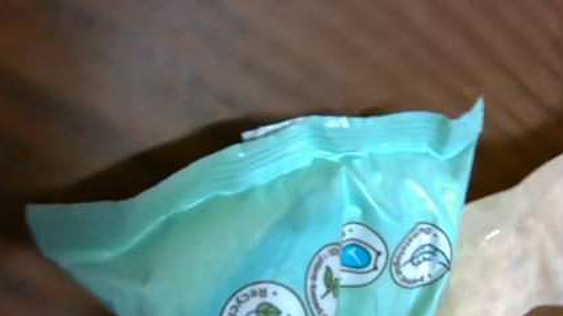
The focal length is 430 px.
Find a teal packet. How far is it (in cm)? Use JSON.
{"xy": [292, 272], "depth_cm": 7.9}
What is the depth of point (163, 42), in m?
0.079
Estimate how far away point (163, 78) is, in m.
0.081
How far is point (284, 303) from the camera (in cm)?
7.7
